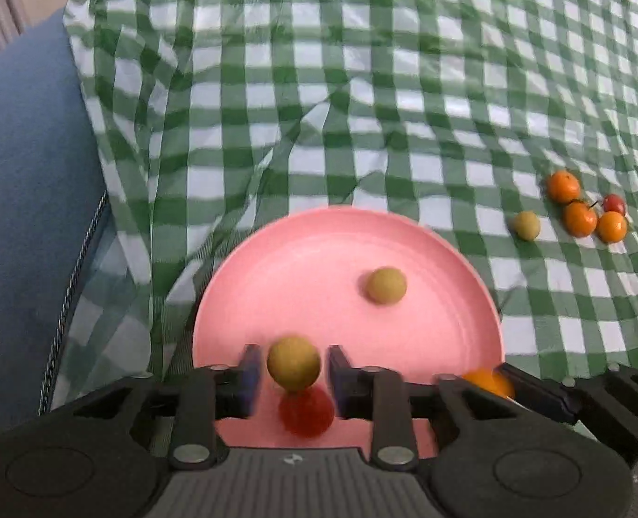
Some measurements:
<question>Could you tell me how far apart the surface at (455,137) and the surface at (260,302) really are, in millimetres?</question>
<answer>Roughly 285 mm</answer>
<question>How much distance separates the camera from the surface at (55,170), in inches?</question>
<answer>Roughly 6.8 in</answer>
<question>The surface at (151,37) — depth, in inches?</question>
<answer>Roughly 10.6 in</answer>
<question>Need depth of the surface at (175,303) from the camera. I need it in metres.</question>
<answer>Roughly 0.206 m</answer>
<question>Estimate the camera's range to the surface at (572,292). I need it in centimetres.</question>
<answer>Roughly 25.6 cm</answer>
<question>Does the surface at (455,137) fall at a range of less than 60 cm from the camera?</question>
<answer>Yes</answer>
